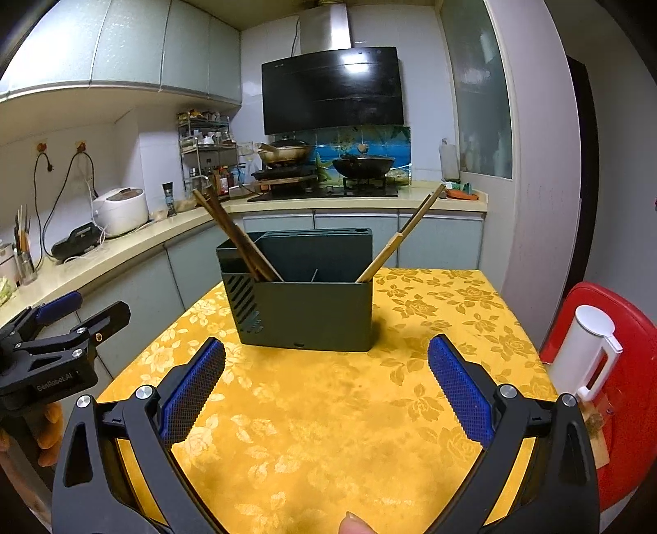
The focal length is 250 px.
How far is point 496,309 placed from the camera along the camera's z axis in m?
0.41

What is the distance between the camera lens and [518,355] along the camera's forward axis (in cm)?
28.8

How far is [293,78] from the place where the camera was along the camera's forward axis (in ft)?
3.94

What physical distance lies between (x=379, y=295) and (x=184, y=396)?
0.46 m

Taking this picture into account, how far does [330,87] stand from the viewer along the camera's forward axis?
1.19m

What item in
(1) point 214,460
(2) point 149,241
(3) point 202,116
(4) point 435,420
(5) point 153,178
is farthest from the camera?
(3) point 202,116

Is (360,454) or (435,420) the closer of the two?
(360,454)

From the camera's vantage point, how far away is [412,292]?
1.637ft

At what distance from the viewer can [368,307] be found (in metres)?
0.33

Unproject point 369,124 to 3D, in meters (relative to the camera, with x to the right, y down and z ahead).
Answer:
(0.244, -0.821, 1.248)

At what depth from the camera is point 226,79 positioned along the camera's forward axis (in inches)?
48.02

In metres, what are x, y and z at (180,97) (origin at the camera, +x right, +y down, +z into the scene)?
(-0.782, -0.926, 0.954)

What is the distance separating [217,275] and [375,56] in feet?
4.89

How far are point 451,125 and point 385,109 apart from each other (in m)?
0.43

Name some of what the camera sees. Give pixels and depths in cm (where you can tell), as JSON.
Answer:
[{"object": "yellow flowered tablecloth", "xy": [328, 410], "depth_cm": 26.4}, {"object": "white kettle", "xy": [586, 353]}, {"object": "dark green utensil holder", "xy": [306, 302], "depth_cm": 33.1}, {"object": "red chair", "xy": [633, 369]}]

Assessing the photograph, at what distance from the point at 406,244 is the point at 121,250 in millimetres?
1087

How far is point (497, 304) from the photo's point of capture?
1.372 feet

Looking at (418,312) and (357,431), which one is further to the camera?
(418,312)
